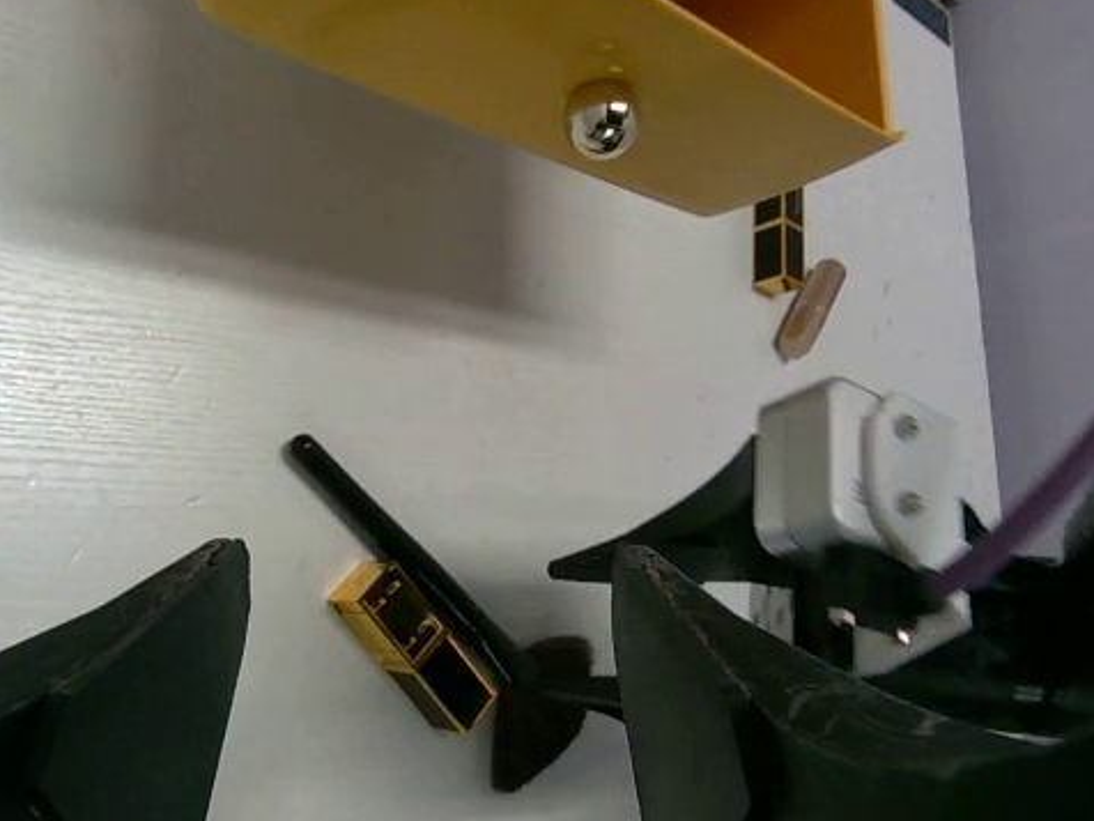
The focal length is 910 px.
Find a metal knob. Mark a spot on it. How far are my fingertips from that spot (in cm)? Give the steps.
Where the fingertips would meet: at (426, 563), depth ≈ 14.9 cm
Metal knob: at (601, 106), depth ≈ 25.9 cm
Ahead = object depth − fingertip depth = 25.9 − 14.9 = 11.0 cm
Right of the fingertips ≈ 4.6 cm
Down from the fingertips ≈ -11.9 cm
Straight-line distance = √(ahead² + right² + down²) = √(11.0² + 4.6² + (-11.9)²) = 16.8 cm
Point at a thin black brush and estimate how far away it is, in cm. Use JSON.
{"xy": [550, 688], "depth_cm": 34.1}
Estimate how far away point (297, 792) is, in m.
0.330
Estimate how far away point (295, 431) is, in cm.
34.7
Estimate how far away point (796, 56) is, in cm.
33.2
